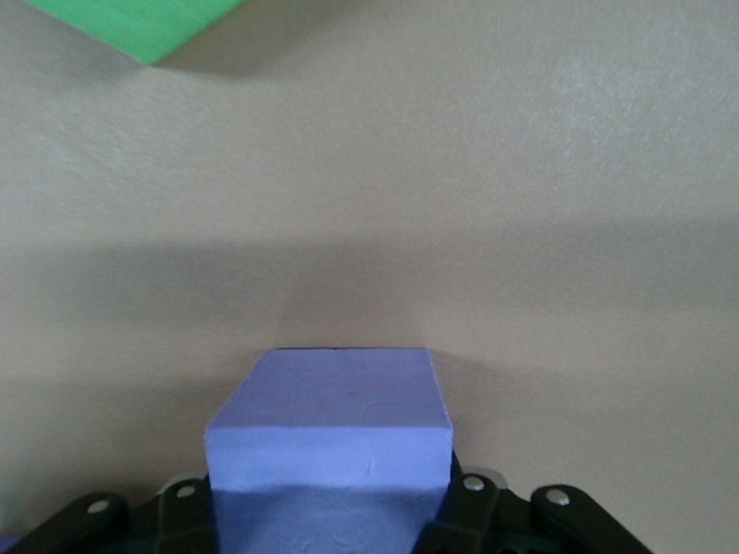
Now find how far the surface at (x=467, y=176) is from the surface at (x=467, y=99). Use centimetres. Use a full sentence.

The surface at (x=467, y=99) and the surface at (x=467, y=176) are 2.5 cm apart.

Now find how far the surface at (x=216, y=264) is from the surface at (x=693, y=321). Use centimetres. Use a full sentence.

The surface at (x=693, y=321) and the surface at (x=216, y=264) are 17.1 cm apart.

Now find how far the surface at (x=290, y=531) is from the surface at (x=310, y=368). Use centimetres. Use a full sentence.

The surface at (x=310, y=368) and the surface at (x=290, y=531) are 4.8 cm apart.

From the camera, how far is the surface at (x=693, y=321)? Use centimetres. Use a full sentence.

The z-distance from the camera to the surface at (x=693, y=321) is 15.5 cm.

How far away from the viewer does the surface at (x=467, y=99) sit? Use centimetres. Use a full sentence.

The camera sees the surface at (x=467, y=99) at a depth of 14.7 cm.

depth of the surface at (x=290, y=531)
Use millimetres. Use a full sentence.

The surface at (x=290, y=531) has a depth from the camera of 111 mm.

